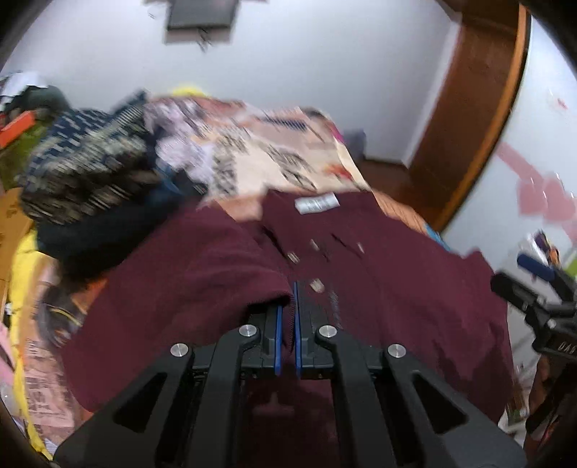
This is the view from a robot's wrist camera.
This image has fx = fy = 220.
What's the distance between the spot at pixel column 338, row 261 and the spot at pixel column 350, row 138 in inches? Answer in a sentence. The distance is about 55.5 inches.
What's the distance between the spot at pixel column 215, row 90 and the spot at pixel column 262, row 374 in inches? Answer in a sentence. The distance is about 58.3 inches.
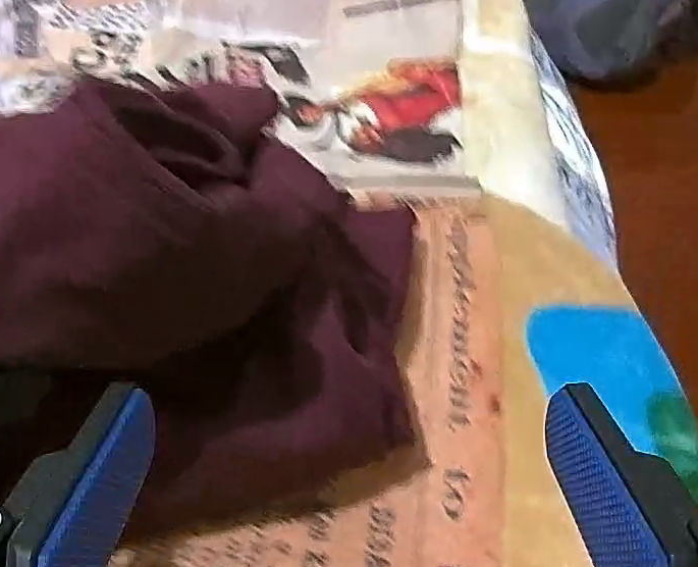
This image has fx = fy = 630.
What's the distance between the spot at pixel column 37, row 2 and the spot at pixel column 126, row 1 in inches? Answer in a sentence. The distance is about 4.5 inches.
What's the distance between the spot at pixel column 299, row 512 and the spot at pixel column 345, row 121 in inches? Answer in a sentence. The distance is about 14.5 inches.
